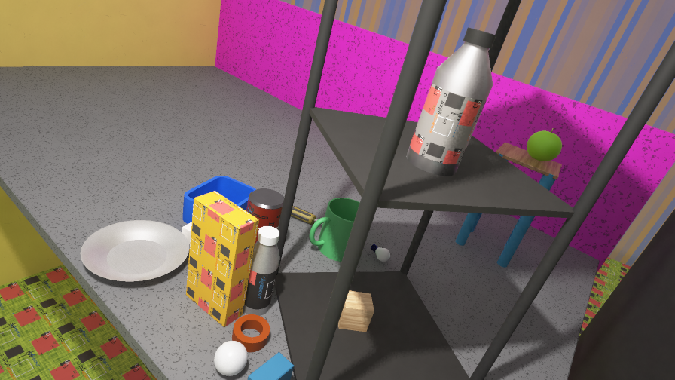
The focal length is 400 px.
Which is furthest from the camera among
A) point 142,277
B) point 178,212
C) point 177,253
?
point 178,212

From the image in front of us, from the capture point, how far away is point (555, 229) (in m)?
1.113

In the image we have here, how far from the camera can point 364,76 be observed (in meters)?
1.368

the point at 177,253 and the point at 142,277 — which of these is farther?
the point at 177,253

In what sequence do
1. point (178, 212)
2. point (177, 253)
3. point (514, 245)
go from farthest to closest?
point (514, 245) → point (178, 212) → point (177, 253)

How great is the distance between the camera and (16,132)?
922 mm

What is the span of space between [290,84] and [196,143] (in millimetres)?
605

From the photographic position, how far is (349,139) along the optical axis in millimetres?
481

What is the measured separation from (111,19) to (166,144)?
707 millimetres

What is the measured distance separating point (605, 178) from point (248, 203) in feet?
1.697

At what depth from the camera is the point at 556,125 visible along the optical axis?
105.1 centimetres

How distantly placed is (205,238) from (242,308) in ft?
0.436

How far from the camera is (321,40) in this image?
513mm

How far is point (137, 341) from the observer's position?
535 mm

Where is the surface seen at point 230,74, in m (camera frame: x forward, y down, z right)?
(1.786, -0.522, -0.481)

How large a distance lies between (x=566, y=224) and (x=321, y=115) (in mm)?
330

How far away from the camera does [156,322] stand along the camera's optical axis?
0.567 metres

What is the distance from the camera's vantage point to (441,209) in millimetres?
390

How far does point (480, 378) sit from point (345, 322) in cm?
21.2

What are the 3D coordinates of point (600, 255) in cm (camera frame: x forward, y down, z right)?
(106.1, 17.7, 70.6)

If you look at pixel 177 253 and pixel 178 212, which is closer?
pixel 177 253

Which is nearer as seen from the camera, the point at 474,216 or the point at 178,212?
the point at 178,212

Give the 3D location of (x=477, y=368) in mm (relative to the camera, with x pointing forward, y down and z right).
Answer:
(578, 260, 205)
